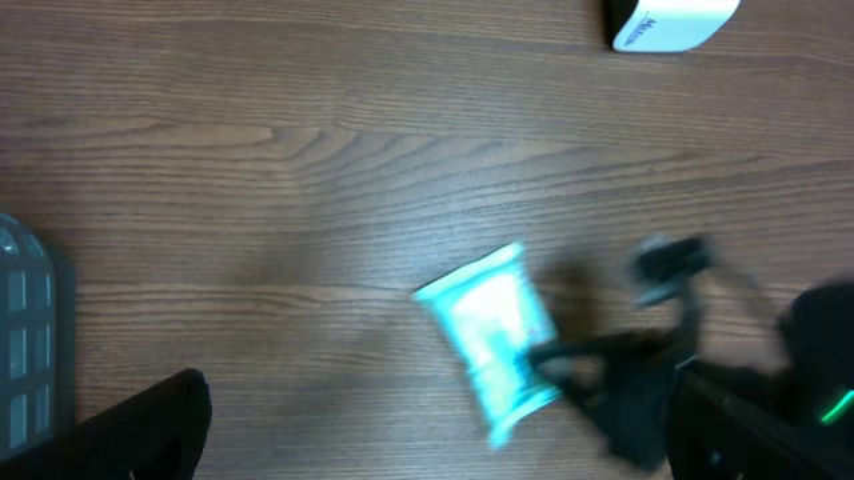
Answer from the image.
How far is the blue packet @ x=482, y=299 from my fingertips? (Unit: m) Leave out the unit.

0.255

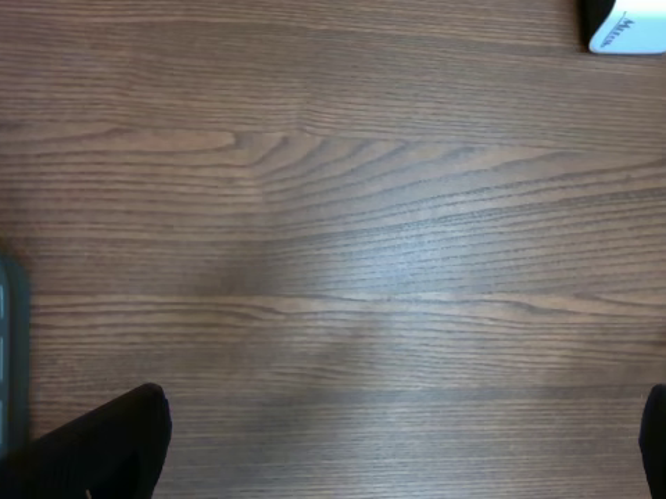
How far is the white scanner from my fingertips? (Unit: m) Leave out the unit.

0.385

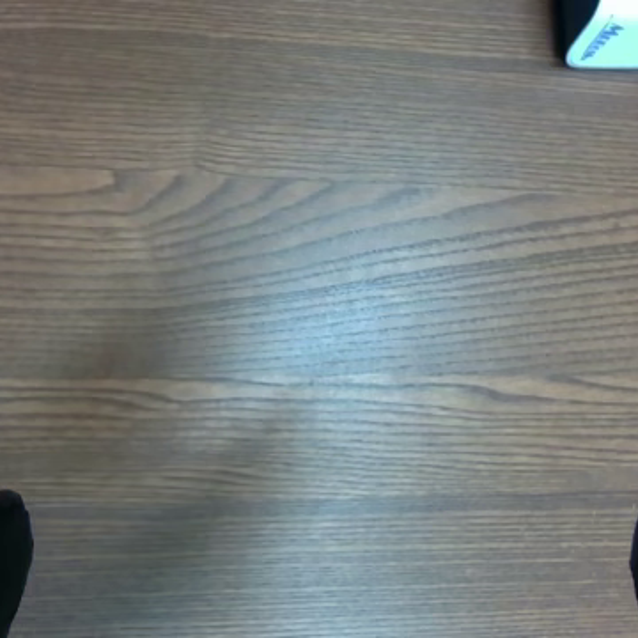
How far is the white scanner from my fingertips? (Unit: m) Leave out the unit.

0.385

